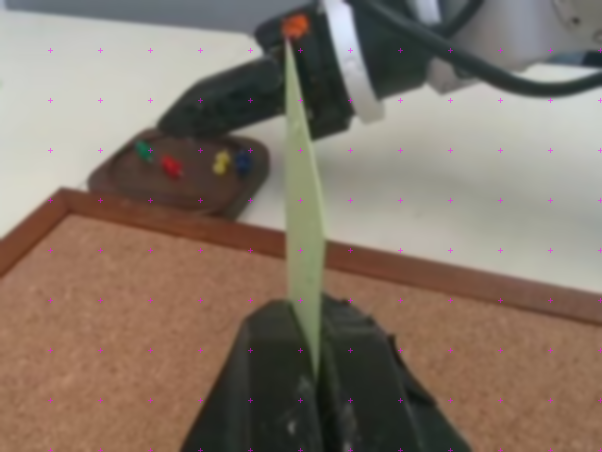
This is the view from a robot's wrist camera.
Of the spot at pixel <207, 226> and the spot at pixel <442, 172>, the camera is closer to the spot at pixel <207, 226>.
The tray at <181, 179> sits 334 millimetres from the camera.
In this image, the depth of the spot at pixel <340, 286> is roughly 261 millimetres.
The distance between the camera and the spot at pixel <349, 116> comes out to 297 millimetres.
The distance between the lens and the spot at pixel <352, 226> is 309 millimetres.
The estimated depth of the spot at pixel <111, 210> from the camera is 302 millimetres.
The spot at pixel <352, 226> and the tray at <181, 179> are 98 millimetres apart.
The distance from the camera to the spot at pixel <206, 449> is 62 millimetres.
